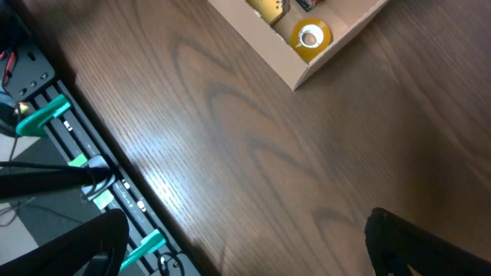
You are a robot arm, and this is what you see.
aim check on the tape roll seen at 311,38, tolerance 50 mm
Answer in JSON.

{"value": false}

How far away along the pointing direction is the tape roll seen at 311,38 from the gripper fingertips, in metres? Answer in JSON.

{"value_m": 0.321}

